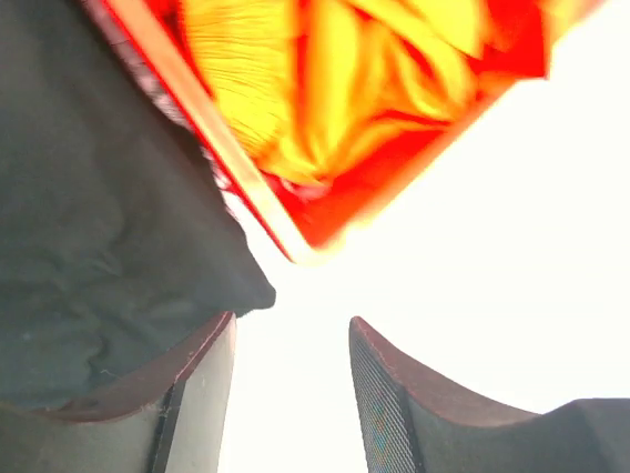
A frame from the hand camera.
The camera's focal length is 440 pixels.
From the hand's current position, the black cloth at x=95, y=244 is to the left.
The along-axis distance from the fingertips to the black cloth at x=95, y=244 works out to 9.0 cm.
